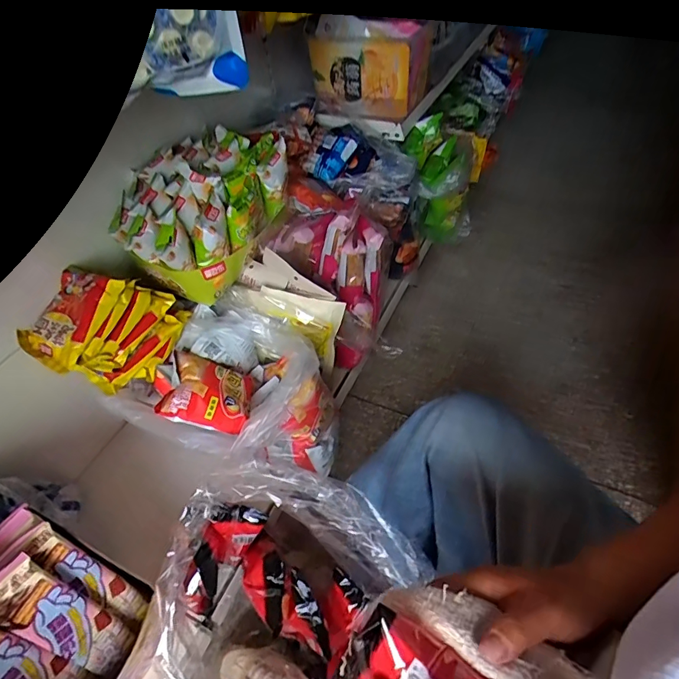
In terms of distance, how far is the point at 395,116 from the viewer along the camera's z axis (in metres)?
1.02

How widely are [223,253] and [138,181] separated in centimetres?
20.3

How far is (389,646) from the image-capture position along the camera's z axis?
0.867ft

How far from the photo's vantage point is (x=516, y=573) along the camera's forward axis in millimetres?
329

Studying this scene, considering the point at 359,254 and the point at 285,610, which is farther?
the point at 359,254

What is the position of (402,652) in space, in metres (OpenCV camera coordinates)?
(0.037, 0.183, 0.263)

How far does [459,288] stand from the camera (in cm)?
128.5

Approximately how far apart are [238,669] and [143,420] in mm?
386

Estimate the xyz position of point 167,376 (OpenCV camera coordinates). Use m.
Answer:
(-0.266, 0.058, 0.694)

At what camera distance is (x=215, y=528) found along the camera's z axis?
59.9 cm

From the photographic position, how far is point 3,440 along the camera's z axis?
757 millimetres

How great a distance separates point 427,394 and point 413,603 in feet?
2.62

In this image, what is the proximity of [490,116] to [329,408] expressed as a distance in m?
1.72

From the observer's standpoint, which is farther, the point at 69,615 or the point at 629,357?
the point at 629,357

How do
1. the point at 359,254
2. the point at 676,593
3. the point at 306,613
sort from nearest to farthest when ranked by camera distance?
1. the point at 676,593
2. the point at 306,613
3. the point at 359,254

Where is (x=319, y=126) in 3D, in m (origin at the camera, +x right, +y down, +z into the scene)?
(-0.045, -0.467, 0.983)

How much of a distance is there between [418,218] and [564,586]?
36.56 inches

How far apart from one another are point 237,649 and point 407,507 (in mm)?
364

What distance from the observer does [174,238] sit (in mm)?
646

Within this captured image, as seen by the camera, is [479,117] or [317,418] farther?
[479,117]

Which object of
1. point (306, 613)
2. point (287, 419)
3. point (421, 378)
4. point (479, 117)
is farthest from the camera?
point (479, 117)

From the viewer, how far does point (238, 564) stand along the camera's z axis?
26.18 inches

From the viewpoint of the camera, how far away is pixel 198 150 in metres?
0.77
